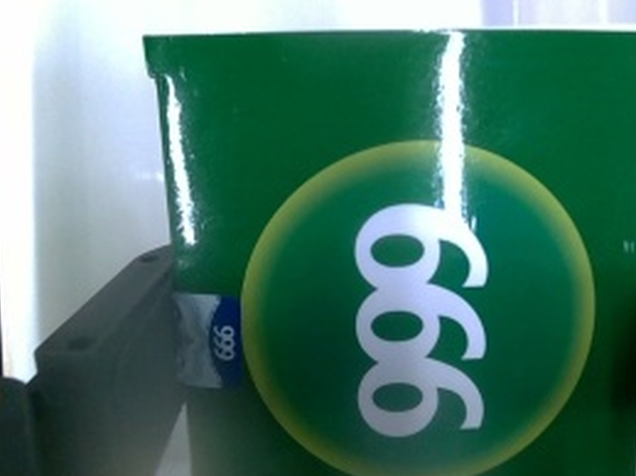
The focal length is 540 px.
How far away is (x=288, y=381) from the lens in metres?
0.08

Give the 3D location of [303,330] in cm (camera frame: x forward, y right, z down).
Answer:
(8.1, -0.2, 1.4)

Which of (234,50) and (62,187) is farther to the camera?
(62,187)

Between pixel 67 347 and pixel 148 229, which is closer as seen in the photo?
pixel 67 347

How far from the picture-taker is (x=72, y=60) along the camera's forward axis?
0.28 metres

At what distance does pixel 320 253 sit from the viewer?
78 millimetres

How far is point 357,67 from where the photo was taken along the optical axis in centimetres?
7.4

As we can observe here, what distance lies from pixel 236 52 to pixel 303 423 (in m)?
0.06

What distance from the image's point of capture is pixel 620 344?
7.8 cm

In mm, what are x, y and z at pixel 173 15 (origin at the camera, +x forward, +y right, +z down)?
(273, -72, -112)

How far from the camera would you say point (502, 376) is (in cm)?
7.9

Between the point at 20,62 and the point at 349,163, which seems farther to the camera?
the point at 20,62

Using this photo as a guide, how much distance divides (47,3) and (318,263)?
0.27 m

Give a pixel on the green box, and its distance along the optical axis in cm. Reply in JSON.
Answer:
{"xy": [418, 288], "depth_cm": 7.7}

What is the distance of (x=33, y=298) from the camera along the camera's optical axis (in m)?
0.27

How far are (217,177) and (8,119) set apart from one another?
0.799ft

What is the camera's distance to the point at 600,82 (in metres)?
0.07

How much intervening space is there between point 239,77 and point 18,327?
0.25m
